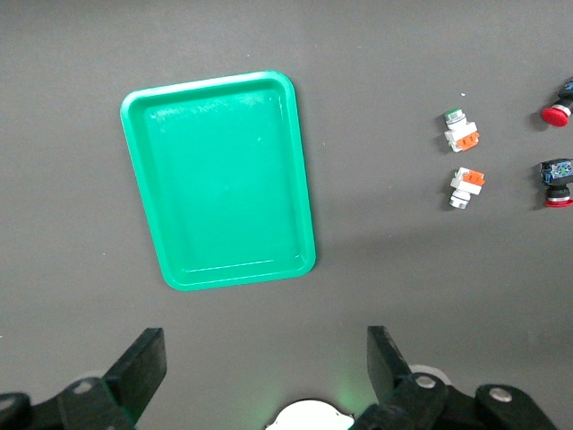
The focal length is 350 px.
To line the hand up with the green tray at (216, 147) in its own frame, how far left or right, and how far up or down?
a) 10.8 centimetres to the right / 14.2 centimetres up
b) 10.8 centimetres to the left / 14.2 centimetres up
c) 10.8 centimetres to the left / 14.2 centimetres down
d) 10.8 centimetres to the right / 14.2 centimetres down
b
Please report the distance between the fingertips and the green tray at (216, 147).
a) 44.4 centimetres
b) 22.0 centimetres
a
